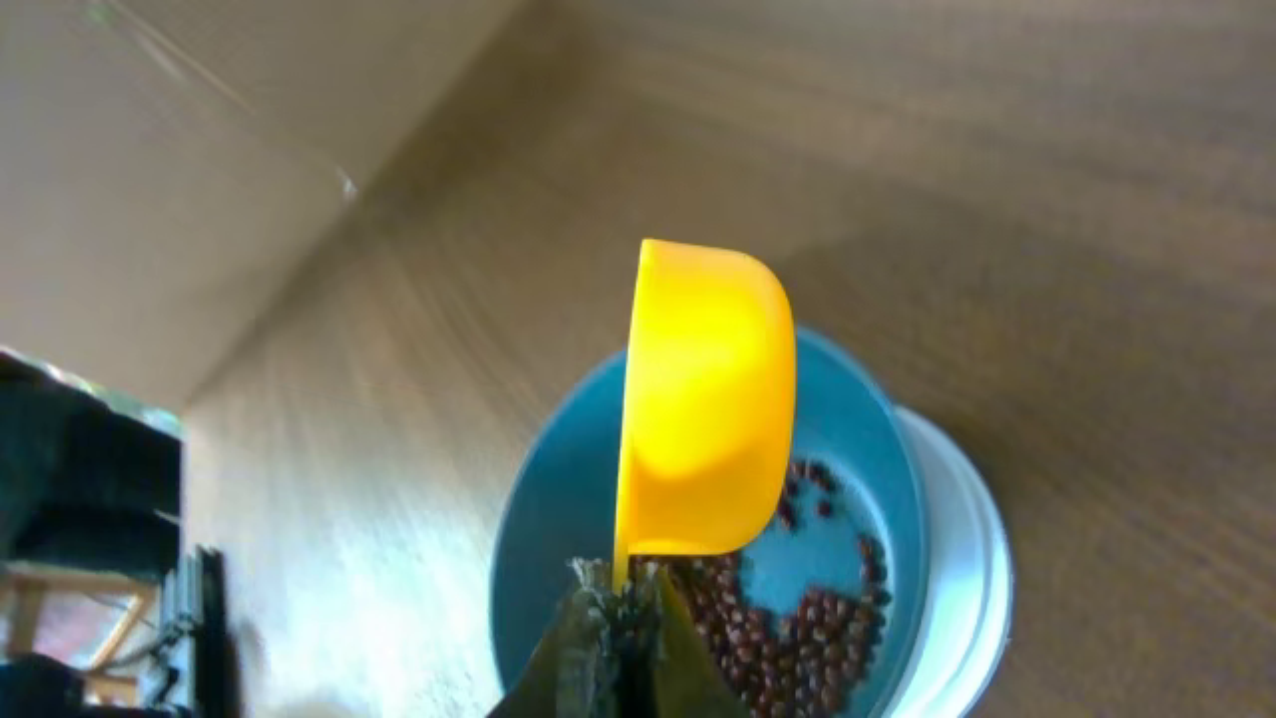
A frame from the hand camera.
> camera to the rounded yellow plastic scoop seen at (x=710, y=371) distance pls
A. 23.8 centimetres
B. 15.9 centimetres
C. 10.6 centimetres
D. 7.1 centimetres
C
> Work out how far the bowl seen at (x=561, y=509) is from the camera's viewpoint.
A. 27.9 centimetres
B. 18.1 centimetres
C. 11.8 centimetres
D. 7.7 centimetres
A
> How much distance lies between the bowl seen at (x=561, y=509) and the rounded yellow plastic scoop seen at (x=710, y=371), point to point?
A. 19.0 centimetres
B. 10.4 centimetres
A
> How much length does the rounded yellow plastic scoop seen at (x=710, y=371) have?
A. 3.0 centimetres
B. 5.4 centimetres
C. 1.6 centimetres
B
